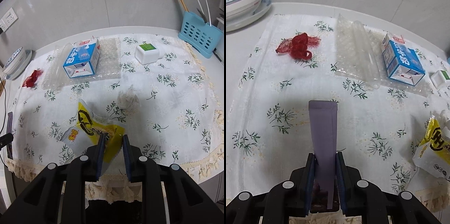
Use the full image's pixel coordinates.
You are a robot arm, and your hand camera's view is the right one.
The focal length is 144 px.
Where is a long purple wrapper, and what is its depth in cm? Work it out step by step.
Pixel: (323, 134)
Edges: (322, 100), (322, 189)
Apparent size = 189 - 100 = 89 px
Real size ≈ 8.1 cm
Distance = focal length × real size / apparent size = 144 × 8.1 / 89 = 13.1 cm
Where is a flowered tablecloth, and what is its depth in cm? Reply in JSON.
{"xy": [269, 92], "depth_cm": 20.6}
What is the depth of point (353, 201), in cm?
7.0
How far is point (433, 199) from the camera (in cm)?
18.1
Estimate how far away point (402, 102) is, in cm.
23.9
